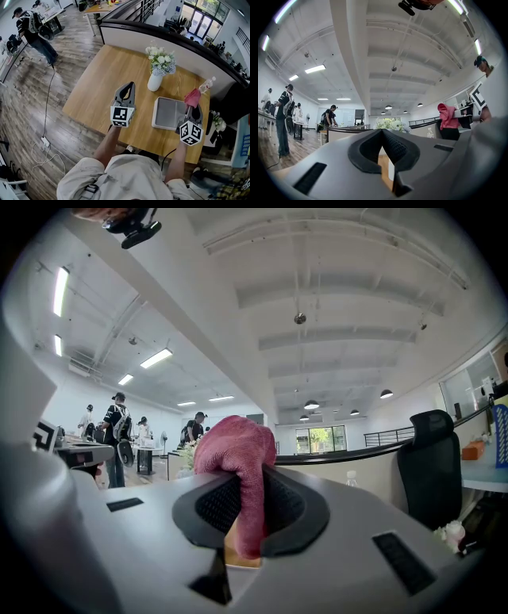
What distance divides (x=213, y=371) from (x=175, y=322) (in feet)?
11.763

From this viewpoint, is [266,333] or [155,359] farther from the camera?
[266,333]

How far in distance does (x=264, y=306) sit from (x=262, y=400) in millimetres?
2439

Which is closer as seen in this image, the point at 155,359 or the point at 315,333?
the point at 155,359

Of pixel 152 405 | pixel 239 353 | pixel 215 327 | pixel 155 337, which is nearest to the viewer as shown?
pixel 215 327

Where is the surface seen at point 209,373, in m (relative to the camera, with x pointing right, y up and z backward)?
(-1.780, 1.315, -4.479)

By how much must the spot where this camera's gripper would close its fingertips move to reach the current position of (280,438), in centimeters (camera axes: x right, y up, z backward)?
(139.9, -164.5, -628.4)

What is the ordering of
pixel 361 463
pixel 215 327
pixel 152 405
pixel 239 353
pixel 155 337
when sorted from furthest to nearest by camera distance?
pixel 152 405, pixel 155 337, pixel 239 353, pixel 215 327, pixel 361 463

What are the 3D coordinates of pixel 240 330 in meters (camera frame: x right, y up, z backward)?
(-0.285, 1.539, -2.154)

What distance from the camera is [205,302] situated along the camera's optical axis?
106.0cm

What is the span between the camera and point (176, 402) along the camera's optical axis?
5.998m

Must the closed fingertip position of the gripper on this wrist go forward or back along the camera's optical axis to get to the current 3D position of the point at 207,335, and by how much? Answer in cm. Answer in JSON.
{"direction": "forward", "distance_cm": 103.4}

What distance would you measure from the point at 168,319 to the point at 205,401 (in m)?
5.500

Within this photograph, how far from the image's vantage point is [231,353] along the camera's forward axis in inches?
67.08

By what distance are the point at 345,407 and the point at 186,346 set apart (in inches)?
323.37

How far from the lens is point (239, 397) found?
574.6cm

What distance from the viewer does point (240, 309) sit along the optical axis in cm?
193.4

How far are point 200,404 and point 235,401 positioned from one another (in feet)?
6.302

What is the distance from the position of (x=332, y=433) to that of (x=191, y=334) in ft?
23.311

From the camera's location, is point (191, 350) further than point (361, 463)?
Yes

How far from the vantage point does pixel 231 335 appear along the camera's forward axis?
1735 millimetres

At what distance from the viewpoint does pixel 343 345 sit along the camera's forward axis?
2.909 metres

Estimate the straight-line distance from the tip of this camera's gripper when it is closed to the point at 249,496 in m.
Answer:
0.030

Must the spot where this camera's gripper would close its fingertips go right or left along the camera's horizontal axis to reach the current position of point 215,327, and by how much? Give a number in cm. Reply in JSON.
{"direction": "left", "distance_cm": 48.5}

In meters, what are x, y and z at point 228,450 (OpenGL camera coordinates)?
(-0.021, -0.035, -0.092)

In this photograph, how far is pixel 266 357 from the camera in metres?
3.666

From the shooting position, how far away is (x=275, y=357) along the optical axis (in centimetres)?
365.3
